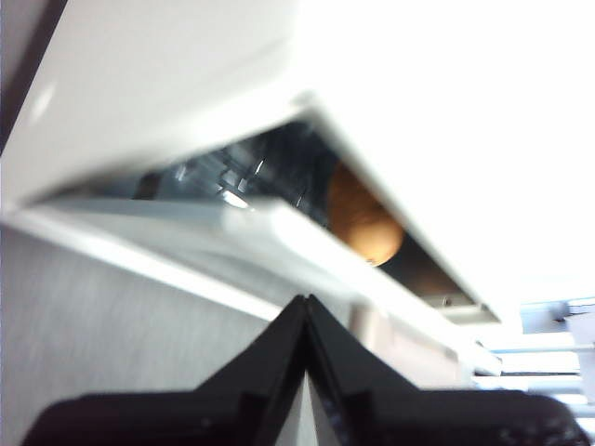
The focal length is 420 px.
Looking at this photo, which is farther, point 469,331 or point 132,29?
point 469,331

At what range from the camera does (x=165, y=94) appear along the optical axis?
14.4 cm

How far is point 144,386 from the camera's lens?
28.6 centimetres

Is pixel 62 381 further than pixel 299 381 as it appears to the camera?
Yes

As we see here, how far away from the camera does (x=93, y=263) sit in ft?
0.888

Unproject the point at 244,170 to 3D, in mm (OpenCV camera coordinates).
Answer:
(-52, -46, 366)

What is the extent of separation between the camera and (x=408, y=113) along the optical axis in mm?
178

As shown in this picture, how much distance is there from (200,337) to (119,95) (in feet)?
0.730

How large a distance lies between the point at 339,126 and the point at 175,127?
0.054 meters

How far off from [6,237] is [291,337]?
8.14 inches

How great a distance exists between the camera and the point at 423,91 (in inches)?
7.36

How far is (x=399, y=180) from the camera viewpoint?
0.171 metres

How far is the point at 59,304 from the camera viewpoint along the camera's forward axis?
0.248 metres

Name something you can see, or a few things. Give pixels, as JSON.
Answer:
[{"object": "potato", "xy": [364, 218]}]

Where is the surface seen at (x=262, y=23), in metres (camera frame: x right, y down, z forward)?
(-0.012, -0.059, 0.125)

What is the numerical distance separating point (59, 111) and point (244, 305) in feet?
0.656

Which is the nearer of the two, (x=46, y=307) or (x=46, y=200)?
(x=46, y=200)

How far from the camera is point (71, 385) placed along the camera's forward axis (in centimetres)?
24.6
